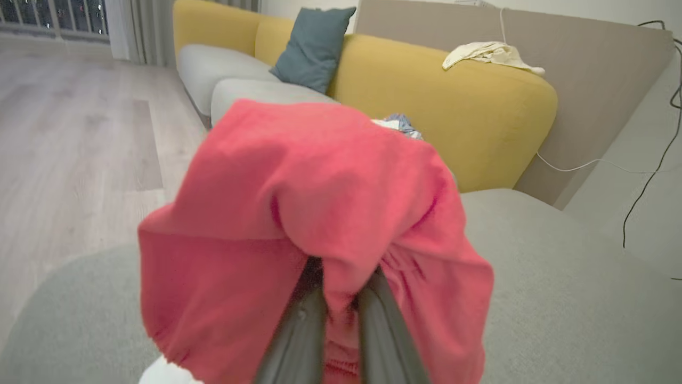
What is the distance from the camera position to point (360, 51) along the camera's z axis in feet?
4.251

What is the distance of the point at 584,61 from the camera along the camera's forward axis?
81.3cm

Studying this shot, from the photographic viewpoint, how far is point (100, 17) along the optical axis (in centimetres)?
249.4

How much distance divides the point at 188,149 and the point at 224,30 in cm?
152.6

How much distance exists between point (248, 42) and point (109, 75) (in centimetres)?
116.8

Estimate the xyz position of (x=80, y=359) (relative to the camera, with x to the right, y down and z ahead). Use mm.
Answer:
(-210, 135, 202)

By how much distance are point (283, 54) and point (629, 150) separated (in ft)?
5.299

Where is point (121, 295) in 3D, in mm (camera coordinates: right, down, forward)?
(-218, 103, 258)

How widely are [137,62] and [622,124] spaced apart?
3.713 m

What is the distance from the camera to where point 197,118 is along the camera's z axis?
5.617 ft

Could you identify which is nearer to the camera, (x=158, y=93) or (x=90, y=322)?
(x=90, y=322)

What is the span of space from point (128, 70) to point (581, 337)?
331.1 centimetres

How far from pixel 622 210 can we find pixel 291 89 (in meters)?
1.392

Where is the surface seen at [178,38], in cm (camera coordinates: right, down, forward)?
(-138.4, -131.7, 221.5)

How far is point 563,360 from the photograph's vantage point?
0.947 ft

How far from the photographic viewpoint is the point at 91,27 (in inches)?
98.29

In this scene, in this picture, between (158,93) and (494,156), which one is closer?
(494,156)

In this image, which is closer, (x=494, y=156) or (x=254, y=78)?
(x=494, y=156)

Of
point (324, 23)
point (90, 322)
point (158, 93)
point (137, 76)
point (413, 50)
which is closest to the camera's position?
point (90, 322)

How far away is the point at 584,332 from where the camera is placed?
0.334 metres

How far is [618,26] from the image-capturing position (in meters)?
0.735

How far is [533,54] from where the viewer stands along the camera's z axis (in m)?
0.926

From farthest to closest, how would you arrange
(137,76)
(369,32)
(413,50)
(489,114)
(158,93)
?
(137,76), (158,93), (369,32), (413,50), (489,114)
